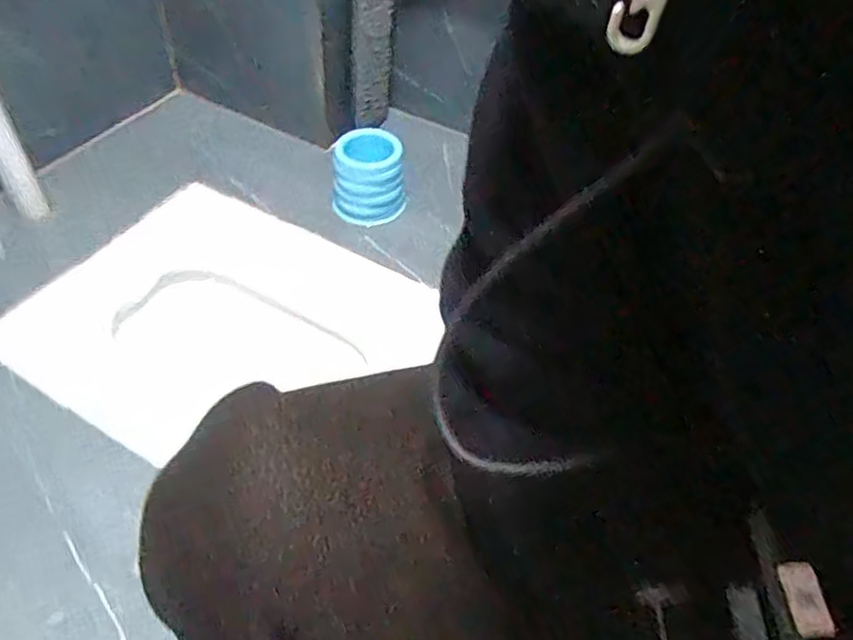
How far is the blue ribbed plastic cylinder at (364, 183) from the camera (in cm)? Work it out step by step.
Opposite edges: (369, 127), (368, 227)
Real size ≈ 16.5 cm
Size in pixels = √((369 - 368)² + (227 - 127)²) = 100 px
Focal length ≈ 640 px
Distance = focal length · real size / size in pixels = 640 · 16.5 / 100 = 105.6 cm
